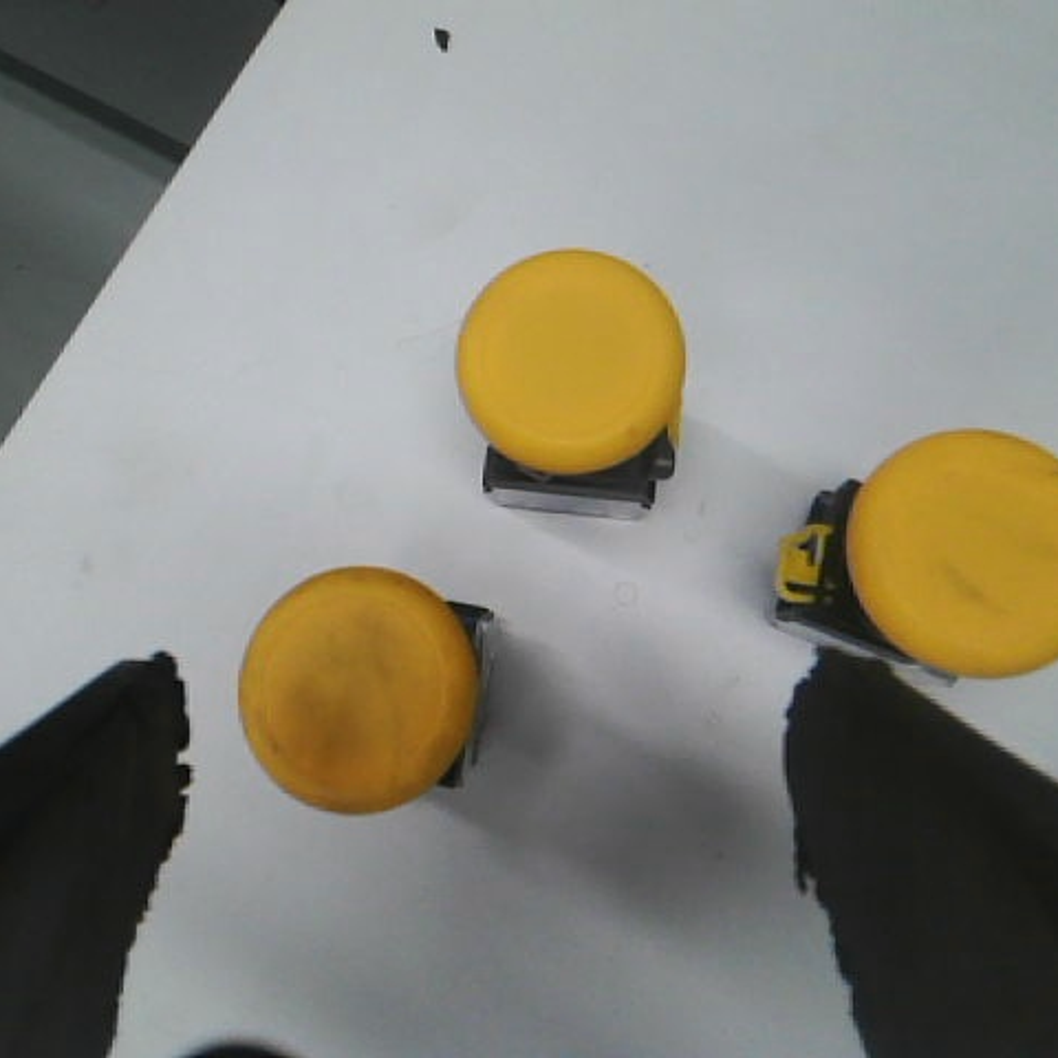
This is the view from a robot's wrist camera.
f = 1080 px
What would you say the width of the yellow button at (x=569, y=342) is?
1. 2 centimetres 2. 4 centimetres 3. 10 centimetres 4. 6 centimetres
2.
